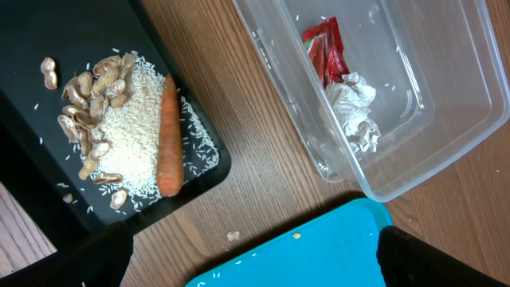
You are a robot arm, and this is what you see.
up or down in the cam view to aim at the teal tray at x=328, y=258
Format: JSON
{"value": "down"}

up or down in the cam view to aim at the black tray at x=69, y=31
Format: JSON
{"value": "up"}

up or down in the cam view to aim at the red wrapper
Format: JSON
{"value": "up"}

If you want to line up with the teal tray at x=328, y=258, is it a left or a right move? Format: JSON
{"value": "right"}

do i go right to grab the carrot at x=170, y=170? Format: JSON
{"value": false}

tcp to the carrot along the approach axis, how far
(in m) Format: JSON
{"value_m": 0.154}

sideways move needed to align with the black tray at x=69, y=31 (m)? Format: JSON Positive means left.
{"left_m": 0.185}

